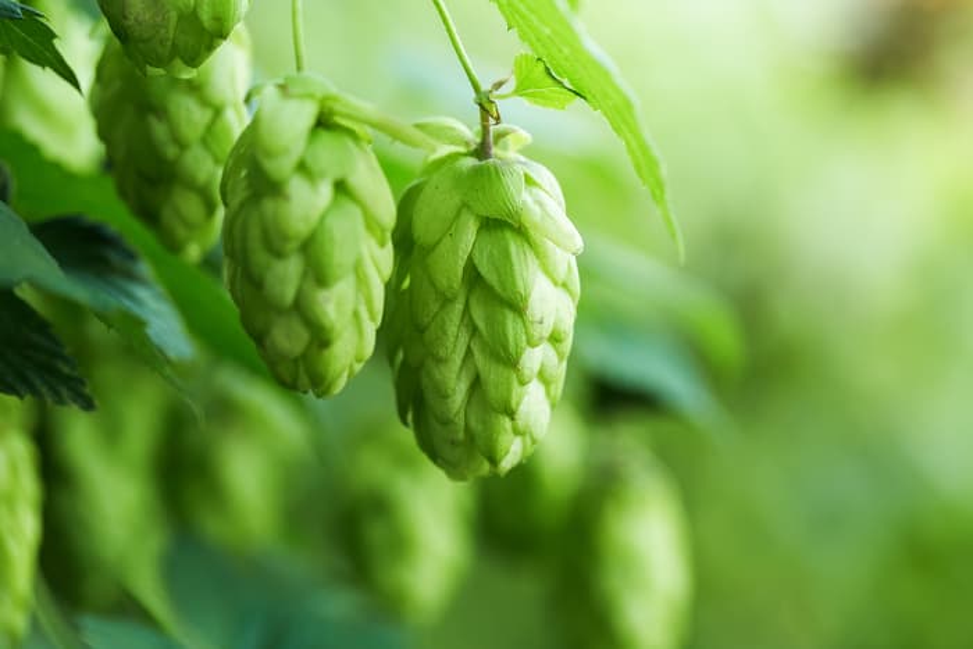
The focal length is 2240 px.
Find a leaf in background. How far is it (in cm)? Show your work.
Position in the image: (116, 284)
Endpoints: (52, 220), (189, 357)
Size in pixels = √((189 − 52)² + (357 − 220)²) = 194 px
Actual size ≈ 2.8 cm
Depth = focal length × actual size ÷ size in pixels = 2240 × 2.8 ÷ 194 = 32.3 cm
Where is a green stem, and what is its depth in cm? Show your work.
Position in the image: (380, 121)
Endpoints: (328, 99), (438, 146)
Size in pixels = √((438 − 328)² + (146 − 99)²) = 120 px
Actual size ≈ 1.5 cm
Depth = focal length × actual size ÷ size in pixels = 2240 × 1.5 ÷ 120 = 28.0 cm
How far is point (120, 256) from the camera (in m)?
0.326
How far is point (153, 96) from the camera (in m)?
0.317
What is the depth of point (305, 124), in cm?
28.4
